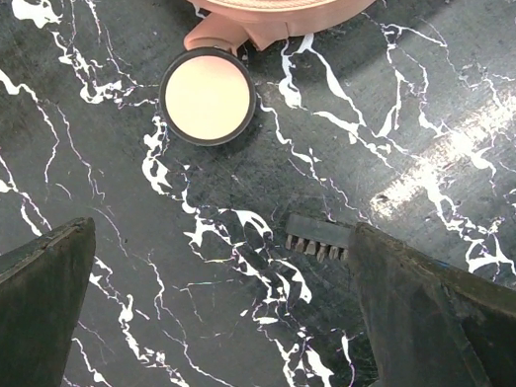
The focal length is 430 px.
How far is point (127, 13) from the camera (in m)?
0.29
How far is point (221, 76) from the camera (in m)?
0.23
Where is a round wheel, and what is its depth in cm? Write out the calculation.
Pixel: (209, 97)
Edges: (184, 52), (228, 140)
Span in pixels = √((228 - 184)² + (140 - 52)²) = 98 px
Real span ≈ 5.4 cm
Distance = focal length · real span / span in pixels = 430 · 5.4 / 98 = 23.7 cm
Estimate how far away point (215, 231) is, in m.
0.29
